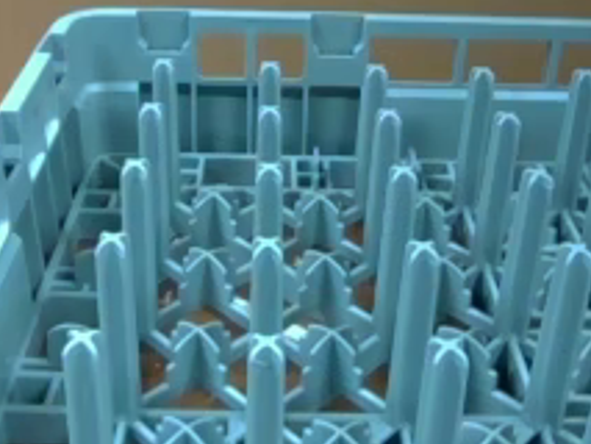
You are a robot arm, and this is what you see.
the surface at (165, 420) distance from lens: 32.5 centimetres
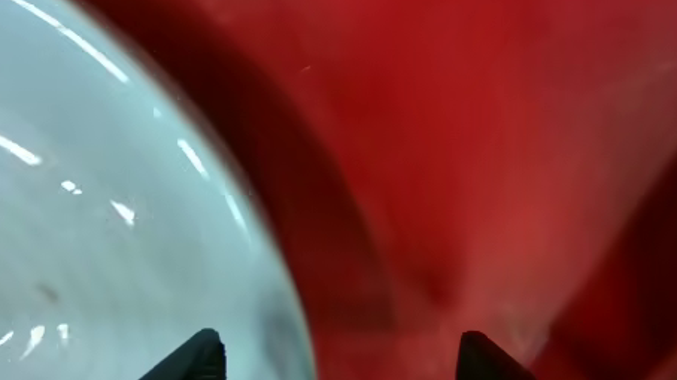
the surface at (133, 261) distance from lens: 10.3 centimetres
